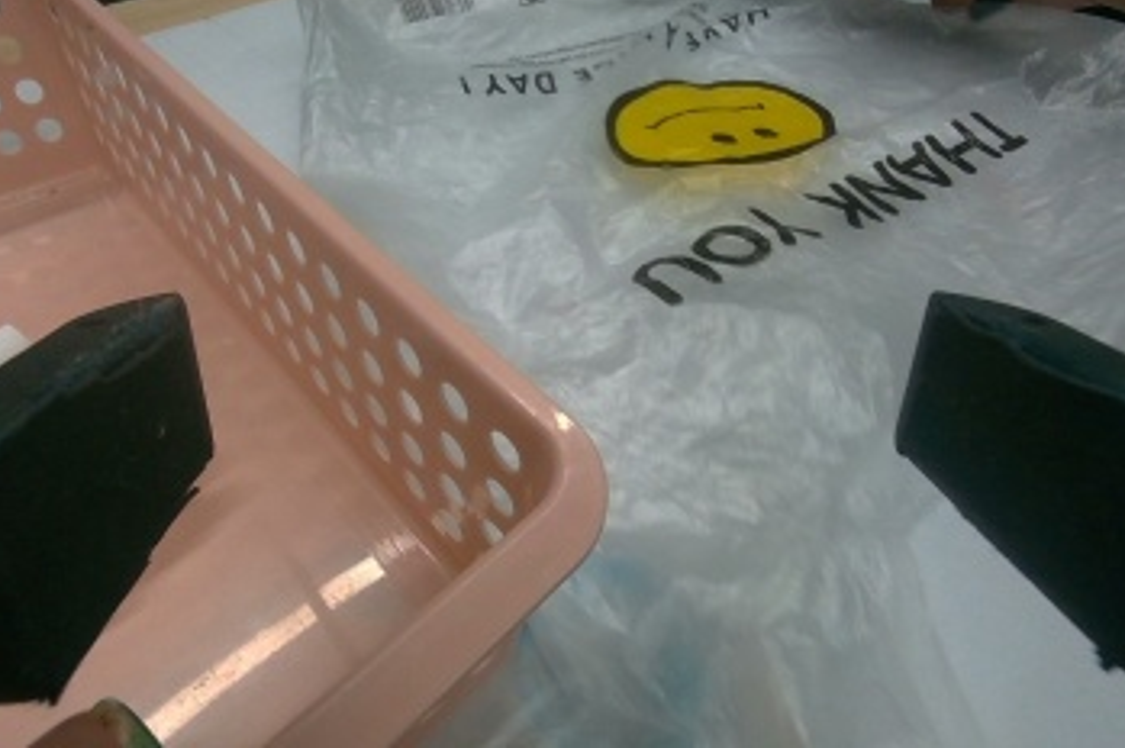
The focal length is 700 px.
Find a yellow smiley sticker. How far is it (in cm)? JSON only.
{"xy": [726, 124], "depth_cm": 33.9}
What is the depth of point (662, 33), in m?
0.398
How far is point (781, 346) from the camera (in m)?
0.246
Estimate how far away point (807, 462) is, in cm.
21.4
